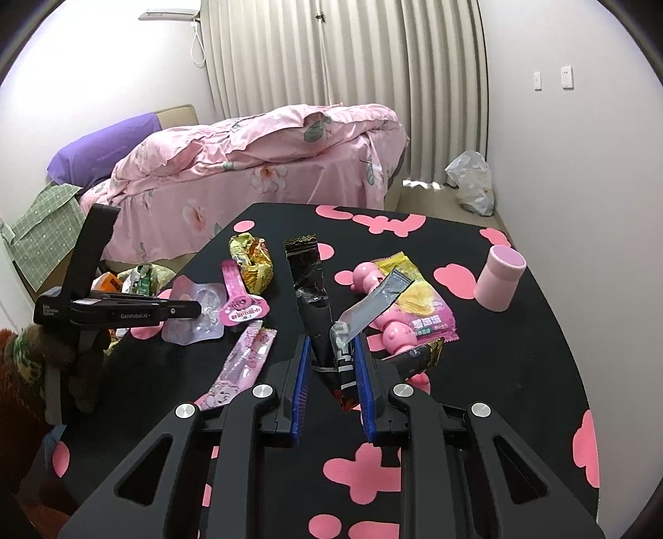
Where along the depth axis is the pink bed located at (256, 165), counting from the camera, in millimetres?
557 millimetres
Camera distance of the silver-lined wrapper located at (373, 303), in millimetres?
131 millimetres
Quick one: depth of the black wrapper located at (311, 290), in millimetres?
124 millimetres
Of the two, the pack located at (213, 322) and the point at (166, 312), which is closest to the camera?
The point at (166, 312)
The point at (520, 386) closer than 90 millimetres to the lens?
No
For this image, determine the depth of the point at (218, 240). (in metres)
0.405 metres
